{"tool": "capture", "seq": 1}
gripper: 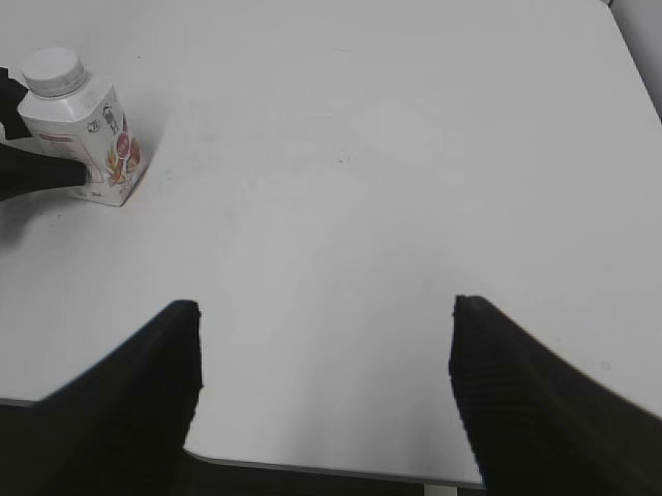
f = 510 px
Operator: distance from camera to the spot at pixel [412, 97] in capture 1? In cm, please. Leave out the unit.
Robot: 54.2
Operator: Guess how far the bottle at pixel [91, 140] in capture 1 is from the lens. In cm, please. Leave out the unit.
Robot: 39.0
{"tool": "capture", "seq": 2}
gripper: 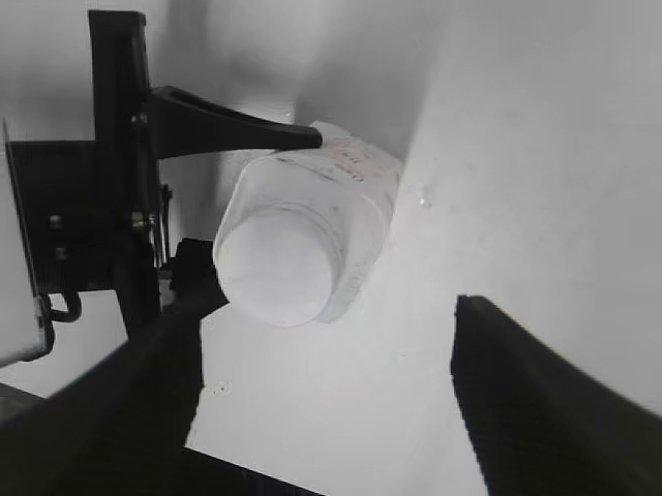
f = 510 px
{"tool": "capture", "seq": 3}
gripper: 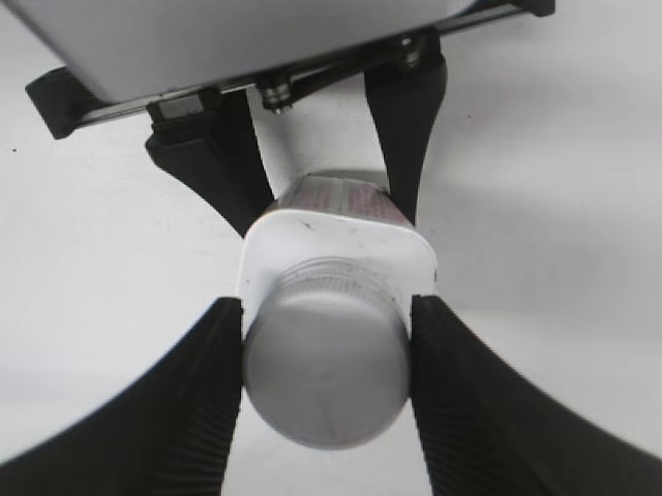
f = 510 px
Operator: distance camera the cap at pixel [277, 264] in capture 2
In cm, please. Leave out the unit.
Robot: 16.2
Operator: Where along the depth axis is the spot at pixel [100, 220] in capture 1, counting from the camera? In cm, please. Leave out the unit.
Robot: 43.5
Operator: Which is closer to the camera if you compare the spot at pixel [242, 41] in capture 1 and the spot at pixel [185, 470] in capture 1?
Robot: spot at pixel [185, 470] in capture 1
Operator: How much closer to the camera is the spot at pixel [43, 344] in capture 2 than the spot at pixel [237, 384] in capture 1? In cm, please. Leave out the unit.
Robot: 20.5
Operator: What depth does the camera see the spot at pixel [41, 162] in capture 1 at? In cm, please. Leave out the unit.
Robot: 39.1
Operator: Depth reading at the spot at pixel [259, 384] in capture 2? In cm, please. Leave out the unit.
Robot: 32.7
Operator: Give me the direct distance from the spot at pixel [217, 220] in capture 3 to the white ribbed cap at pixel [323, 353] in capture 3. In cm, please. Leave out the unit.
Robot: 14.4
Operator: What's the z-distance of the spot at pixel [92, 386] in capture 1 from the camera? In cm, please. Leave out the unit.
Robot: 8.2
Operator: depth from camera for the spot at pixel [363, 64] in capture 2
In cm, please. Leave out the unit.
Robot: 26.2
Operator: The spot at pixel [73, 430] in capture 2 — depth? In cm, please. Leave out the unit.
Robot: 7.0
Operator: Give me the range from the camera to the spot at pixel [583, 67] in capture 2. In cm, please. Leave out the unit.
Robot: 24.6
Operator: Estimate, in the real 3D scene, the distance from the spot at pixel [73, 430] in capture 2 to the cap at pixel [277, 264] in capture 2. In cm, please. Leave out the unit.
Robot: 9.5
